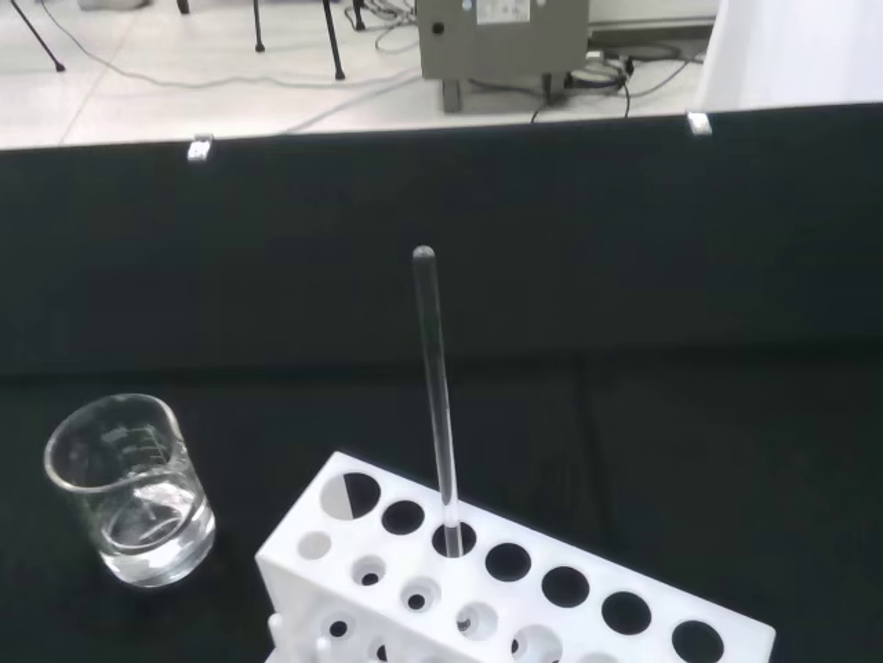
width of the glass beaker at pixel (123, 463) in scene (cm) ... 6.3
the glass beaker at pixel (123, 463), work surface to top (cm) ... 9.8
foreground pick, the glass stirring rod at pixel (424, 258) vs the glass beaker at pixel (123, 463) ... glass stirring rod
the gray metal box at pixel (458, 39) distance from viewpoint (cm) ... 221.2
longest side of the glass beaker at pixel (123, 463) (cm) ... 11.3
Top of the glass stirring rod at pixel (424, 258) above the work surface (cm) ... 24.5
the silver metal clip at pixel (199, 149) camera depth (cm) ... 85.7
